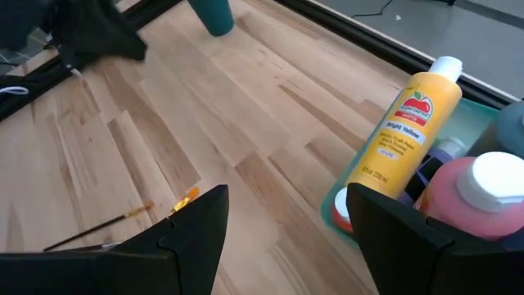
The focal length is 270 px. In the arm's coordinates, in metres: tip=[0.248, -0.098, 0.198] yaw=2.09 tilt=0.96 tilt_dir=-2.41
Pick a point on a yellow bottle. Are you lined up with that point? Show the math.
Yellow bottle: at (406, 135)
Going straight down, the gripper lands at: (335, 267)
Offset right in the picture ≈ 0.083 m
Offset up in the picture ≈ 0.094 m
Picture right, in the arm's axes = (cos(yaw), sin(yaw)) = (cos(2.09), sin(2.09)) = (-0.496, 0.868)
Picture up, in the arm's axes = (-sin(yaw), cos(yaw)) = (-0.868, -0.496)
Move = offset right × picture right + offset up × picture up = 0.083 × (-0.496, 0.868) + 0.094 × (-0.868, -0.496) = (-0.123, 0.025) m
New position = tip + move = (0.248, -0.098) + (-0.123, 0.025) = (0.125, -0.073) m
Length of the move = √((-0.123)² + 0.025²) = 0.126 m
Lined up (within 0.02 m)? 0.126 ≥ 0.02, so no
